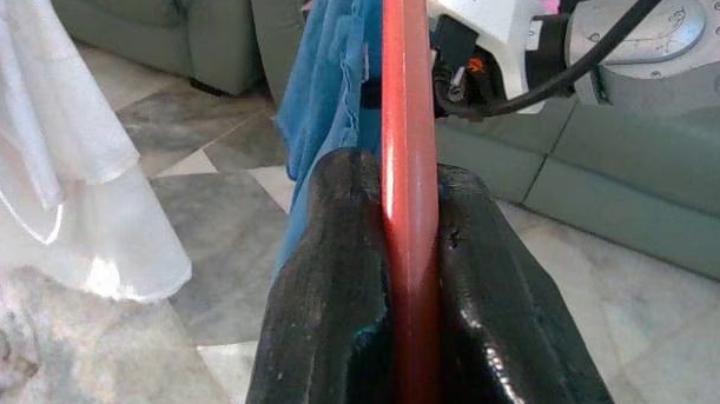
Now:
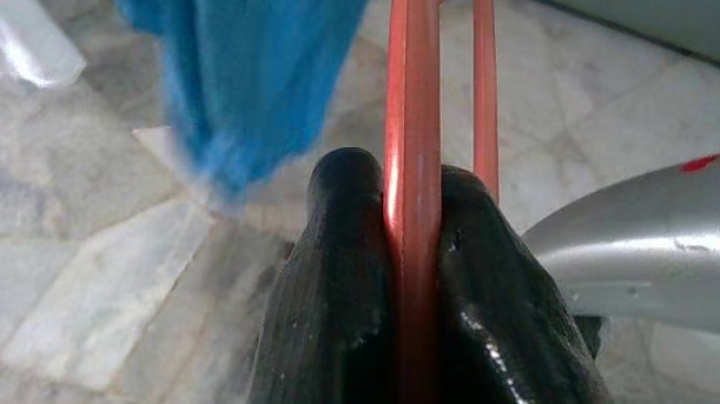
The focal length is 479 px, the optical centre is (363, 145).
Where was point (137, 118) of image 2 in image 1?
[202, 334]
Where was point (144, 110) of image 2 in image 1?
[210, 326]
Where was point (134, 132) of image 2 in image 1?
[198, 349]
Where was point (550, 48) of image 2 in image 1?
[596, 278]
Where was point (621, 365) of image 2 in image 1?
out of view
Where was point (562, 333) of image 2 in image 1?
on the gripper
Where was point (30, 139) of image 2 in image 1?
[103, 350]
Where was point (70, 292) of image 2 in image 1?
out of view
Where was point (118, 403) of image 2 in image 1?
out of view
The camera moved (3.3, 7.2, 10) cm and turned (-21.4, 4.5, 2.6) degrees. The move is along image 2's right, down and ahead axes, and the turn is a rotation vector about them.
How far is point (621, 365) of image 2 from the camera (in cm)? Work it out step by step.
Match in image 1: out of view, so can't triangulate
Depth by eye ≈ 78.6 cm
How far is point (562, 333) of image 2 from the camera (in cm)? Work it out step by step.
Match in image 1: it moves with the camera, so can't triangulate
Depth by eye ≈ 5.7 cm
